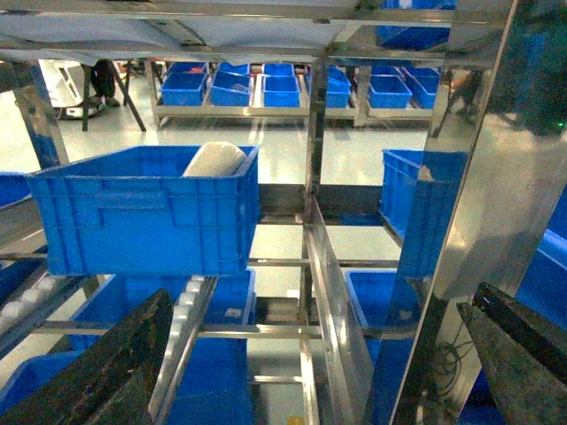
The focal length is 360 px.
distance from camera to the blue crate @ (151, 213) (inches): 21
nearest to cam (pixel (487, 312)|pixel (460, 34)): pixel (487, 312)
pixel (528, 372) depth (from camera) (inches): 3
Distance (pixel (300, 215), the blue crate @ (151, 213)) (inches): 18
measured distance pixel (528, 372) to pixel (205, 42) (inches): 21
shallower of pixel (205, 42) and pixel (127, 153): pixel (205, 42)
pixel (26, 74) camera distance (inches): 31
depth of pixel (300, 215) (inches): 37
